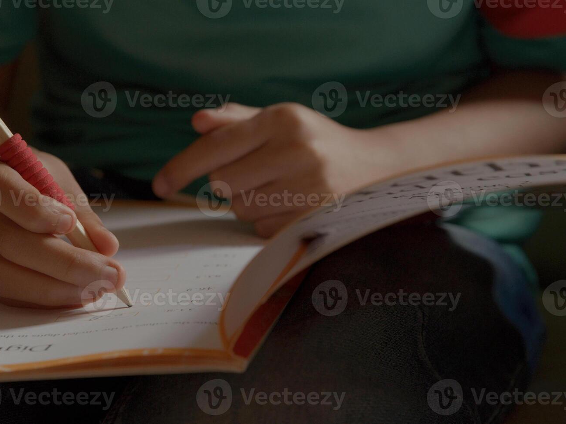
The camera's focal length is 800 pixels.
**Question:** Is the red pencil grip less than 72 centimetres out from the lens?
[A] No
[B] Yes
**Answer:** [B]

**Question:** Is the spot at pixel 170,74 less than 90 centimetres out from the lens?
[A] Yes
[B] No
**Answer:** [A]

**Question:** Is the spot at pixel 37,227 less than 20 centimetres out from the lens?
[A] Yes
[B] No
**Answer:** [B]

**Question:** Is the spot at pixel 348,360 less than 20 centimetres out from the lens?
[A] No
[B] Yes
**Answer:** [A]

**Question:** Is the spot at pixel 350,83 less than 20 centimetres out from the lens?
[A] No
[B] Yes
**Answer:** [A]

